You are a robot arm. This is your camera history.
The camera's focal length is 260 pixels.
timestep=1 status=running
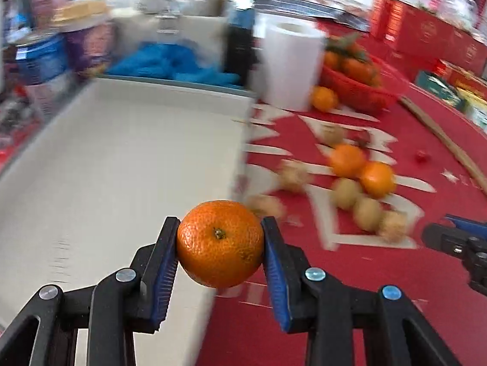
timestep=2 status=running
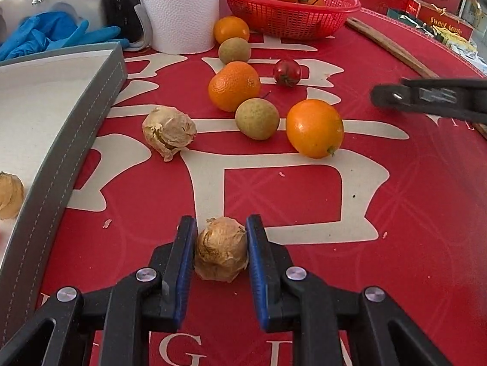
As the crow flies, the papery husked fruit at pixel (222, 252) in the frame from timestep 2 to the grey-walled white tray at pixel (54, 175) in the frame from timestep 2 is 10 cm.
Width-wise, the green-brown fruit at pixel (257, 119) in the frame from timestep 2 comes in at 3 cm.
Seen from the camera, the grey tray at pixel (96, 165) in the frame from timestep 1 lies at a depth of 24 cm.
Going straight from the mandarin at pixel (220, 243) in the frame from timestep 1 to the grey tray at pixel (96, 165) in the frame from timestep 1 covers 19 cm.
